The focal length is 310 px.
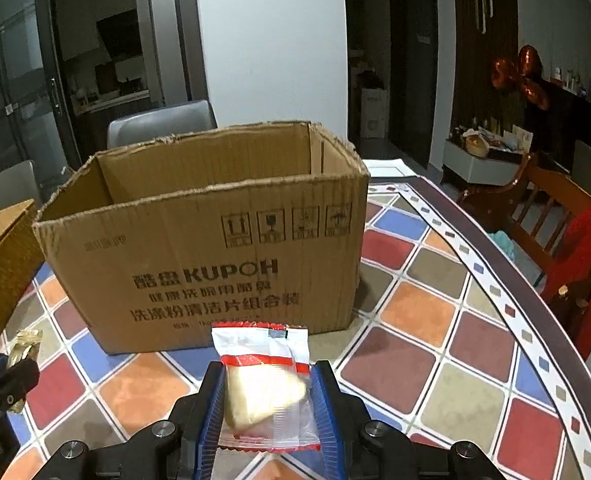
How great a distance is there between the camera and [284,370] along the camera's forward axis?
11.2 centimetres

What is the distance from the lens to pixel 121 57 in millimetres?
2731

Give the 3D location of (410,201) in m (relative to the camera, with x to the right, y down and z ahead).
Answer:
(0.191, -0.067, 0.495)

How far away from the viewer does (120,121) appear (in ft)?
2.93

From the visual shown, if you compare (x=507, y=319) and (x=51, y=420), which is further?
(x=507, y=319)

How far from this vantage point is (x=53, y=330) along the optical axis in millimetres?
268

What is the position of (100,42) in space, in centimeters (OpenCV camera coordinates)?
(-206.5, -233.1, 248.5)

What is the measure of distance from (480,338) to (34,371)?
1.195 feet

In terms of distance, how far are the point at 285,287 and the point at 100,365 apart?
19.2 centimetres

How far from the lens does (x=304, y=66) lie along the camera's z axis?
3.899 ft

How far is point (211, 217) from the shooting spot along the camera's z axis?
18.3cm

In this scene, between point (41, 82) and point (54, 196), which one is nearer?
point (54, 196)

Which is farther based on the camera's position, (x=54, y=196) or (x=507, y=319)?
(x=507, y=319)

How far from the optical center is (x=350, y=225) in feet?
0.67

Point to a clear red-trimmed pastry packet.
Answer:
[264,377]

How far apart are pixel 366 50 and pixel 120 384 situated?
13.260 ft

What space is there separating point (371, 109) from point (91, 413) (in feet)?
11.76

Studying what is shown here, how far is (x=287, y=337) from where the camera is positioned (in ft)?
0.44
